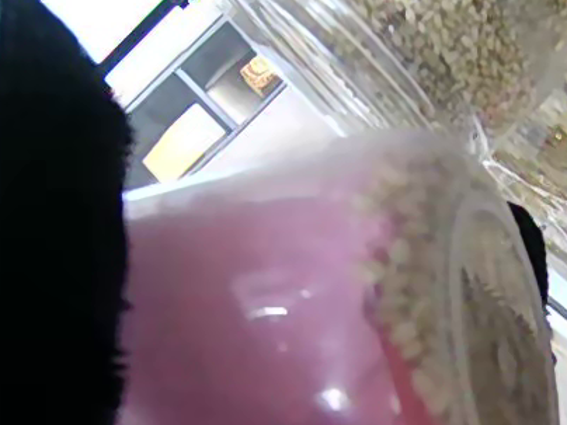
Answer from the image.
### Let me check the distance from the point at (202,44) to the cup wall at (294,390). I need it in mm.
1042 mm.

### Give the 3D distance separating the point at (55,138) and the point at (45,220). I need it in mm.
8 mm.

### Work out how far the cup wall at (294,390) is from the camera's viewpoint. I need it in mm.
84 mm.

